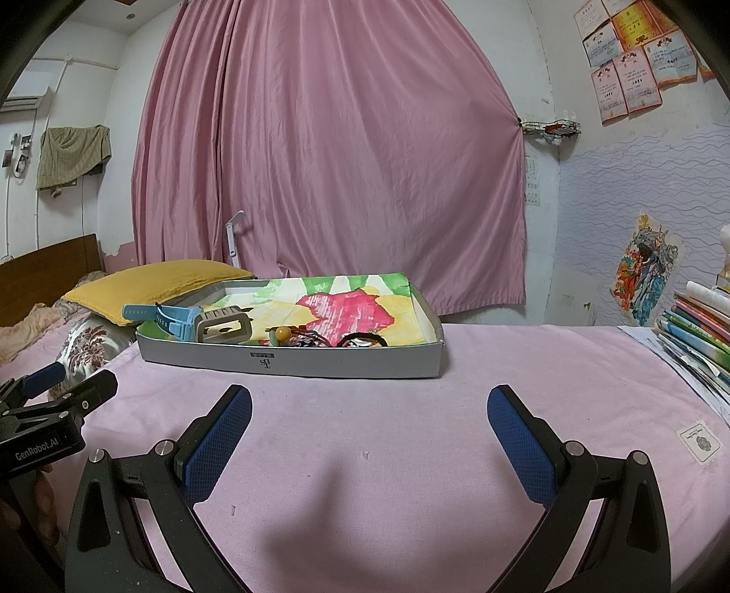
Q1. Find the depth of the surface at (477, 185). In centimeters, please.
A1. The depth is 117.3 centimeters.

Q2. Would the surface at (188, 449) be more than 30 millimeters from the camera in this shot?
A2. yes

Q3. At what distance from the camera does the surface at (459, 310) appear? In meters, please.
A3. It's roughly 1.390 meters from the lens.

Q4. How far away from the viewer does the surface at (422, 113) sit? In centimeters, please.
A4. 107.5 centimeters or so.

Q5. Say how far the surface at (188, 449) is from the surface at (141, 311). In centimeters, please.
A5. Just about 29.9 centimeters.

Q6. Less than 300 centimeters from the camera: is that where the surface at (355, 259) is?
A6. yes

